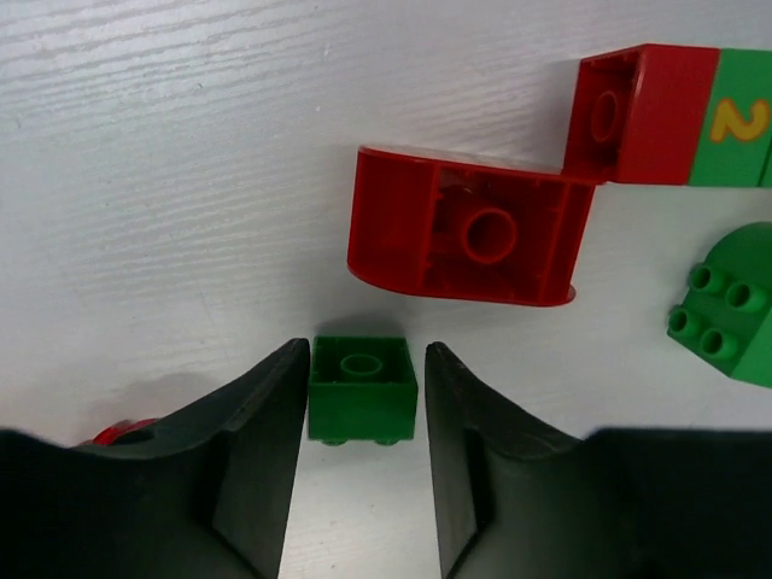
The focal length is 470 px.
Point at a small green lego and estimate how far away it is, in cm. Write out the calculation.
Pixel: (362, 389)
Edge pixels: (308, 390), (417, 390)
Size in the image = 417 − 308 = 109 px
Physical size ≈ 3.1 cm
Distance from the camera = focal length × physical size ÷ size in the image = 470 × 3.1 ÷ 109 = 13.4 cm
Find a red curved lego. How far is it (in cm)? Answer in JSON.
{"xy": [469, 230], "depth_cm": 11.3}
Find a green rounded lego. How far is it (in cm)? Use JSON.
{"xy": [730, 308], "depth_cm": 13.9}
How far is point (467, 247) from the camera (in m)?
0.107
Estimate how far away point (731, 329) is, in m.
0.140
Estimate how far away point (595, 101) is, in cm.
12.5
